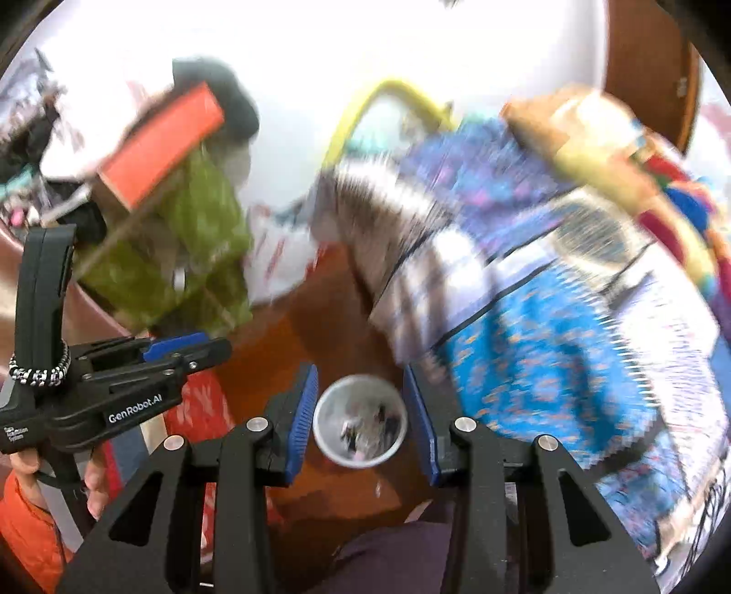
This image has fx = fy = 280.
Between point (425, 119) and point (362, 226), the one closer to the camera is point (362, 226).
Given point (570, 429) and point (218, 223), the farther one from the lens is point (218, 223).
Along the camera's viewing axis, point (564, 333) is 0.261 m out.
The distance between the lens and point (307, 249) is 0.934 m.
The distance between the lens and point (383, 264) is 0.416 m.
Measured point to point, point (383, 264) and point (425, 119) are 1.072 m apart.
